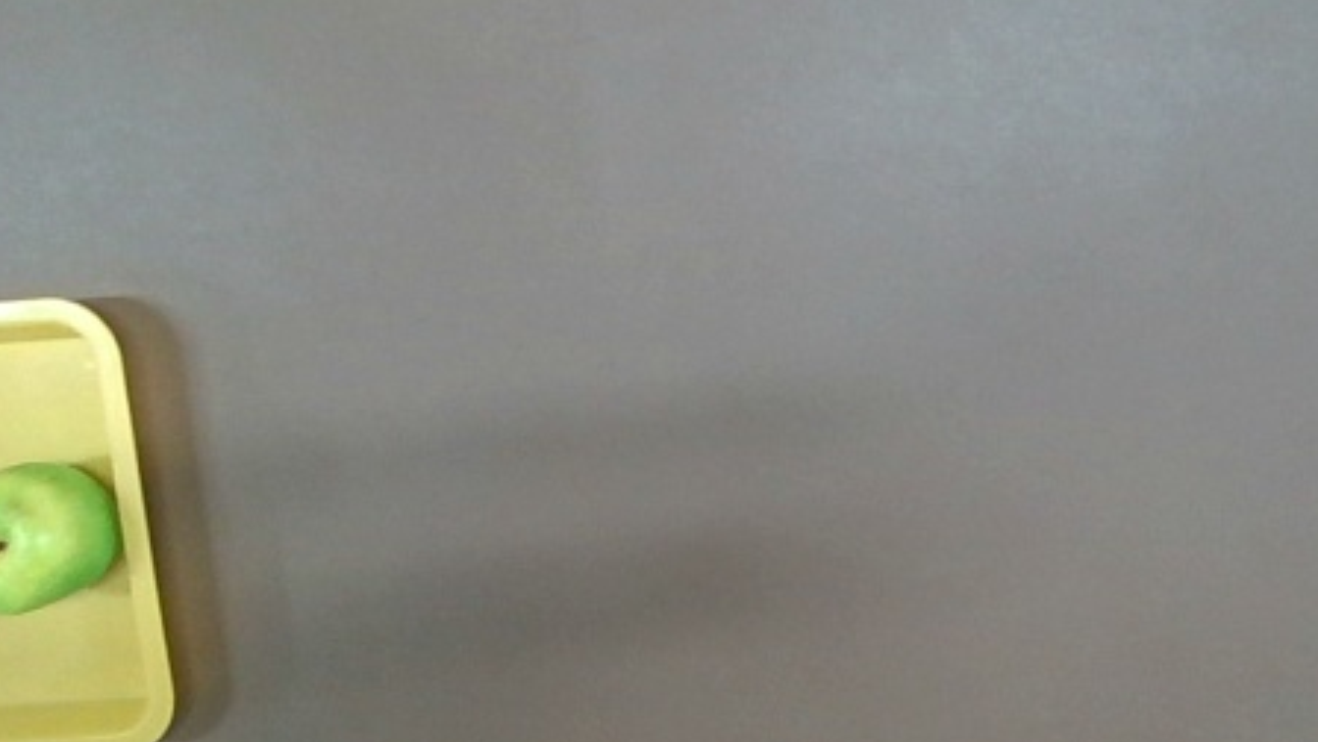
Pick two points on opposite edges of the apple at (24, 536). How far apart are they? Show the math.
True span ≈ 7.3 cm
Edge pixels: (3, 470), (46, 601)
Apparent span = √((46 − 3)² + (601 − 470)²) = 138 px
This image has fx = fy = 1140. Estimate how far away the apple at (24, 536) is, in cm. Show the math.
Distance from the camera = focal length × true span ÷ apparent span = 1140 × 7.3 ÷ 138 = 60.3 cm
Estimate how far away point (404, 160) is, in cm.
62.6
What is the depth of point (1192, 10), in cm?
60.2
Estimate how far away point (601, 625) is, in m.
0.657
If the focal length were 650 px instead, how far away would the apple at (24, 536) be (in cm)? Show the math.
Distance from the camera = focal length × true span ÷ apparent span = 650 × 7.3 ÷ 138 = 34.4 cm
